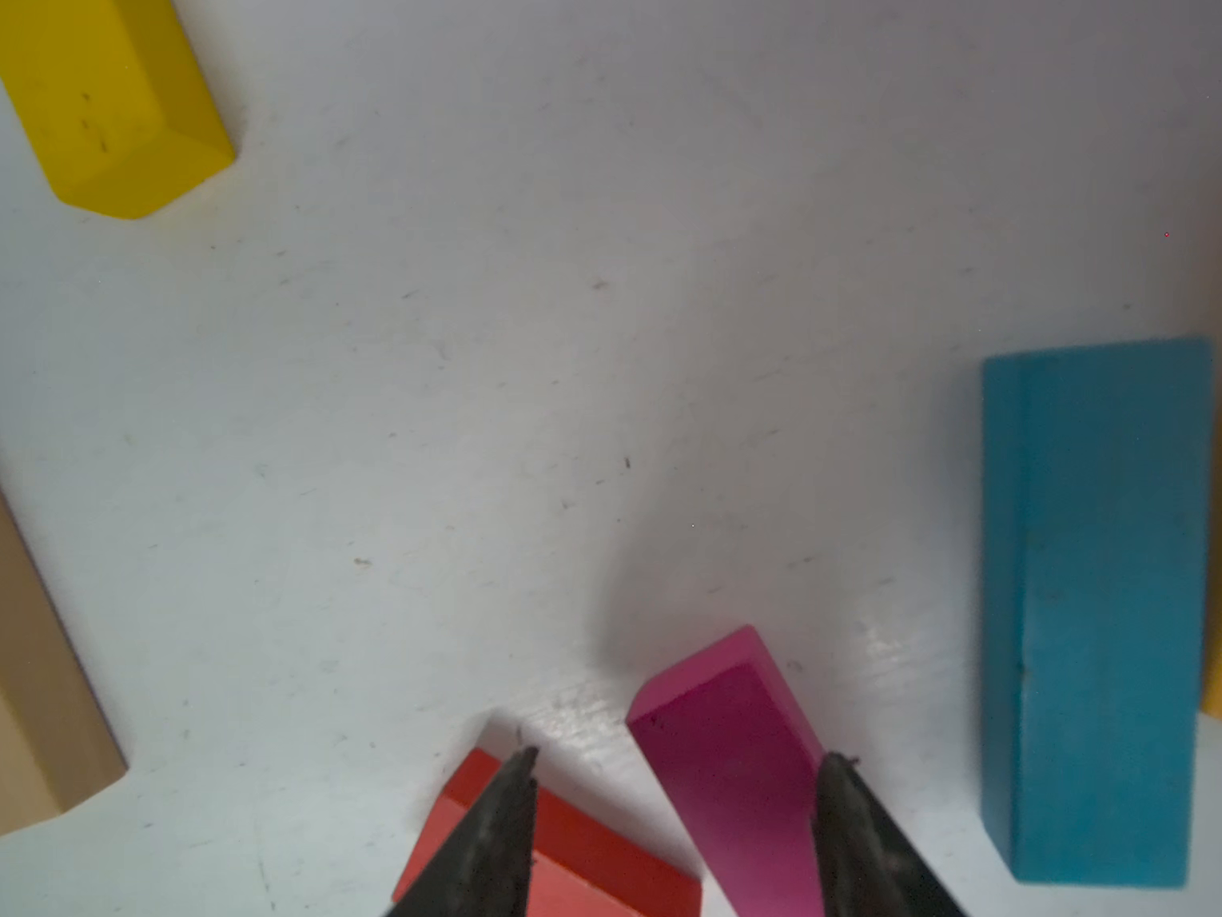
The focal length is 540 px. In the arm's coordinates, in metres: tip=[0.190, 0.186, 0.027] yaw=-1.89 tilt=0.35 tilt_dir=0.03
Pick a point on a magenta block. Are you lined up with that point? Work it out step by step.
Magenta block: pixel (734, 765)
Where the gripper would land: (690, 781)
Offset right in the picture: about 0.007 m
Offset up in the picture: about 0.003 m
Picture right, in the arm's axes = (cos(yaw), sin(yaw)) = (cos(-1.89), sin(-1.89)) = (-0.314, -0.949)
Picture up, in the arm's axes = (-sin(yaw), cos(yaw)) = (0.949, -0.314)
Move = offset right * picture right + offset up * picture up = 0.007 * (-0.314, -0.949) + 0.003 * (0.949, -0.314) = (0.001, -0.008) m
Goal = tip + move = (0.190, 0.186) + (0.001, -0.008) = (0.191, 0.178) m
Distance to move = sqrt(0.001^2 + (-0.008)^2) = 0.008 m
Lined up (within 0.02 m)? 0.008 < 0.02, so yes
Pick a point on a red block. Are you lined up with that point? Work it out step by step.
Red block: pixel (560, 854)
Where the gripper would land: (690, 781)
Offset right in the picture: about -0.028 m
Offset up in the picture: about -0.024 m
Picture right, in the arm's axes = (cos(yaw), sin(yaw)) = (cos(-1.89), sin(-1.89)) = (-0.314, -0.949)
Picture up, in the arm's axes = (-sin(yaw), cos(yaw)) = (0.949, -0.314)
Move = offset right * picture right + offset up * picture up = -0.028 * (-0.314, -0.949) + (-0.024) * (0.949, -0.314) = (-0.014, 0.034) m
Goal = tip + move = (0.190, 0.186) + (-0.014, 0.034) = (0.176, 0.220) m
Distance to move = sqrt((-0.014)^2 + 0.034^2) = 0.037 m
Lined up (within 0.02 m)? 0.037 >= 0.02, so no
